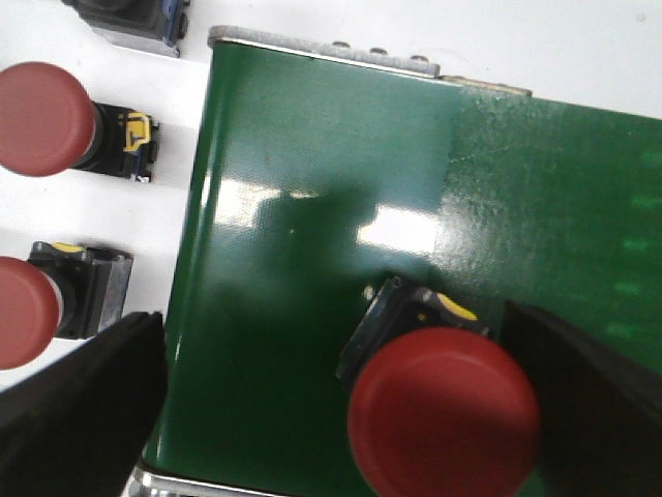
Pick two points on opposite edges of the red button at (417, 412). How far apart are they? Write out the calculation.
Physical size ≈ 3.4 cm
Edge pixels: (349, 412), (538, 412)
Size in pixels = 538 - 349 = 189 px
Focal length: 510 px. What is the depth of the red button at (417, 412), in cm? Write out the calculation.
Depth = focal length * physical size / size in pixels = 510 * 3.4 / 189 = 9.2 cm
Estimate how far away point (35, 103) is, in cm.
16.8
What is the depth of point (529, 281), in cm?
17.5
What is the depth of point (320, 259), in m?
0.175
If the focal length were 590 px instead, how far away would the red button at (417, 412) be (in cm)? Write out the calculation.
Depth = focal length * physical size / size in pixels = 590 * 3.4 / 189 = 10.6 cm
